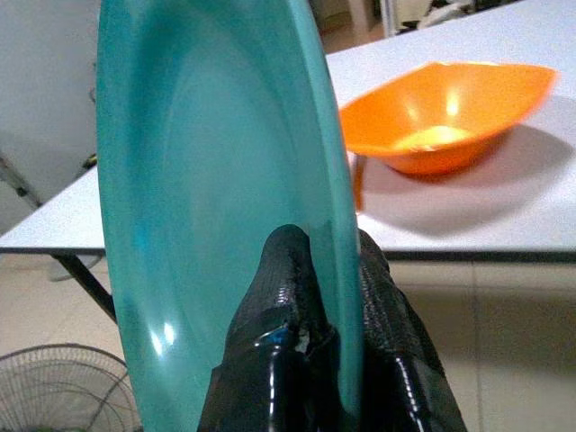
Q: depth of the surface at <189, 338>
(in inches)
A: 7.3 in
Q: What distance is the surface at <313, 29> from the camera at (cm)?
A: 6.1 cm
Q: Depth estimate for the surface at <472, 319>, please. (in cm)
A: 89.6 cm
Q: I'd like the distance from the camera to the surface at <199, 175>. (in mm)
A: 153 mm
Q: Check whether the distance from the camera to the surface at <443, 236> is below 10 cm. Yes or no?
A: no
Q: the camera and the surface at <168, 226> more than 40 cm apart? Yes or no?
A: no
